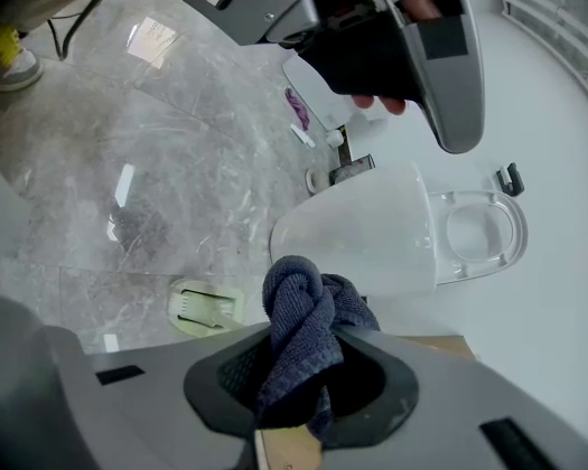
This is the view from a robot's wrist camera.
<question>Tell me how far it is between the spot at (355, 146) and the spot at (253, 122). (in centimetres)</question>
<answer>It's about 95.1 centimetres.</answer>
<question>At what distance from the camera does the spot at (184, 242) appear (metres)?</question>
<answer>The depth is 0.336 metres.</answer>
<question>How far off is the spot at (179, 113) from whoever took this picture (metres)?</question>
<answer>Roughly 0.344 metres from the viewpoint.</answer>
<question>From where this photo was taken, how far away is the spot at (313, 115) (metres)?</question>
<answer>The depth is 1.044 metres.</answer>
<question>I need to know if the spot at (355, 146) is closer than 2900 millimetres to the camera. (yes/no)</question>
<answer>yes</answer>
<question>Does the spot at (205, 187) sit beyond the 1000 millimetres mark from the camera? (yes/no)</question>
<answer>no</answer>
